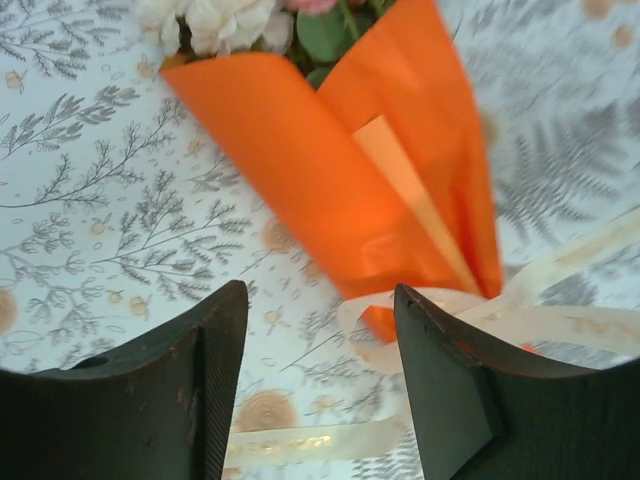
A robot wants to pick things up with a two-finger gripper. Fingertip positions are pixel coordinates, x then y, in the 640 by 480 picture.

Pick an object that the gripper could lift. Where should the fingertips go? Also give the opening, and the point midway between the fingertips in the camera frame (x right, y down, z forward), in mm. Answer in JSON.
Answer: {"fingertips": [[468, 332], [471, 274]], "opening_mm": 37, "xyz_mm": [99, 40, 250]}

